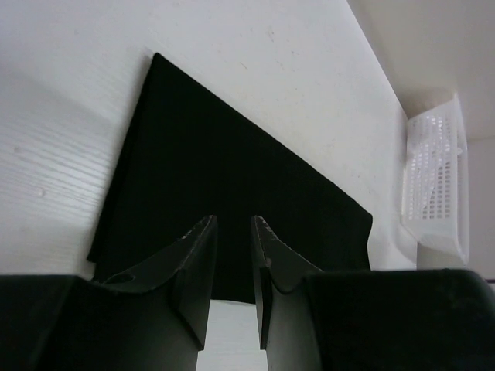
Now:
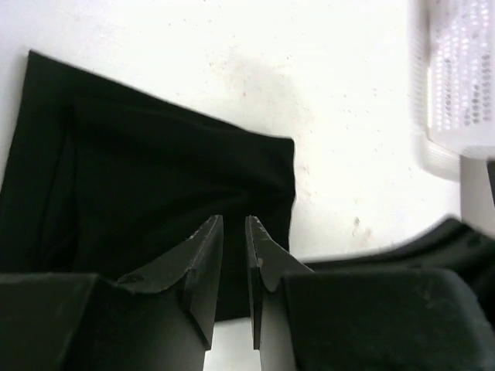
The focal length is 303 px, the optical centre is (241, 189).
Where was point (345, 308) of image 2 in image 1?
on the gripper
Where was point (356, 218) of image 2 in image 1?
hidden
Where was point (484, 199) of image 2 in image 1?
hidden
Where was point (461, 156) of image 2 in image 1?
[418, 243]
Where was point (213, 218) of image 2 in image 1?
on the gripper
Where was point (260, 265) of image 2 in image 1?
on the gripper
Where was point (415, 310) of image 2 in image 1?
on the gripper
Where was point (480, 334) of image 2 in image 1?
on the gripper
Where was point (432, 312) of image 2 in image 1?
on the gripper
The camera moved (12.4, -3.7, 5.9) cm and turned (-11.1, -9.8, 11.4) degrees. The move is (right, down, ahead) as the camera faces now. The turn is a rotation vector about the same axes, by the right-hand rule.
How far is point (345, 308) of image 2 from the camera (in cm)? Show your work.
In image 1: it moves with the camera, so can't triangulate
Depth ≈ 3.1 cm
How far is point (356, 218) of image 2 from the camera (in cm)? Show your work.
In image 1: hidden, so can't triangulate
Depth ≈ 38.6 cm
